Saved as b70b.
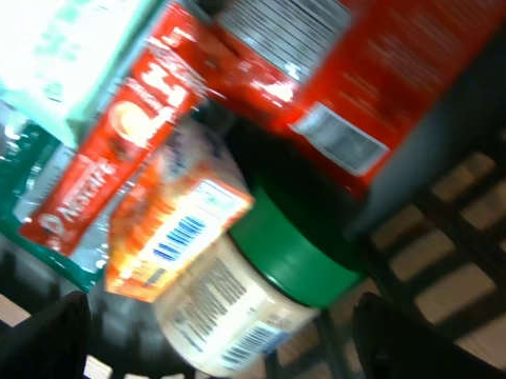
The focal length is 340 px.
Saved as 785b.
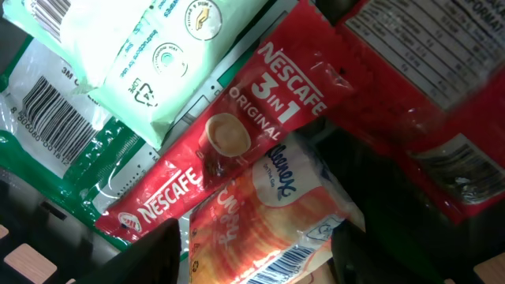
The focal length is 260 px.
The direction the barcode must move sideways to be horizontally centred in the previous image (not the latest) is left.
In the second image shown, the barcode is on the left.
